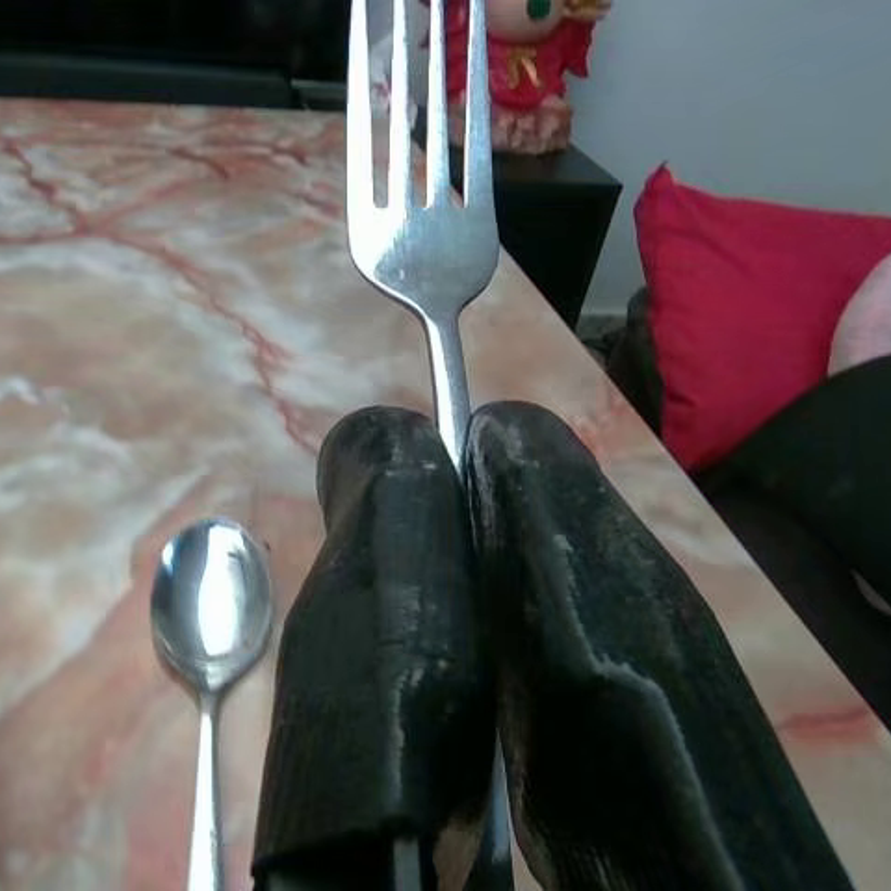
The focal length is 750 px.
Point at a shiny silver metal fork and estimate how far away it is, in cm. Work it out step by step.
Location: (427, 251)
Edge pixels: (349, 232), (496, 232)
Apparent span = 496 - 349 = 147 px
Actual span ≈ 2.3 cm
Distance = focal length × actual span / apparent span = 750 × 2.3 / 147 = 11.7 cm
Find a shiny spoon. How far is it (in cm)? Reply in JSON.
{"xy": [214, 602], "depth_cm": 25.0}
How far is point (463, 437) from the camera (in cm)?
10.3
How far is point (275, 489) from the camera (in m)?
0.33
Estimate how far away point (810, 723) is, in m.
0.26
